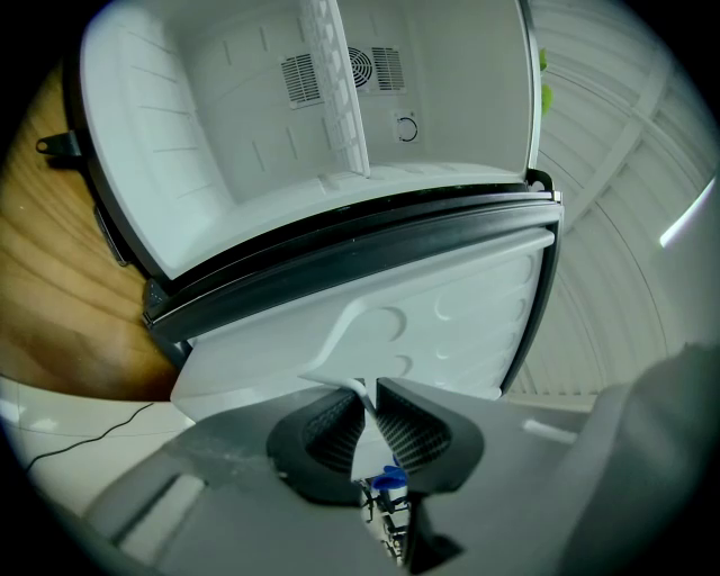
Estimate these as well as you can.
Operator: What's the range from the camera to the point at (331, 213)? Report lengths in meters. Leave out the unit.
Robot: 0.126
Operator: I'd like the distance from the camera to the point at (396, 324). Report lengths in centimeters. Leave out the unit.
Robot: 14.6
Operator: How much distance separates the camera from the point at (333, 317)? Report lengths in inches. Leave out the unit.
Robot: 3.7
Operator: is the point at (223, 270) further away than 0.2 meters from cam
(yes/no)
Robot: no
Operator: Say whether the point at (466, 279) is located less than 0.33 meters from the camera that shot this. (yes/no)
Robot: yes
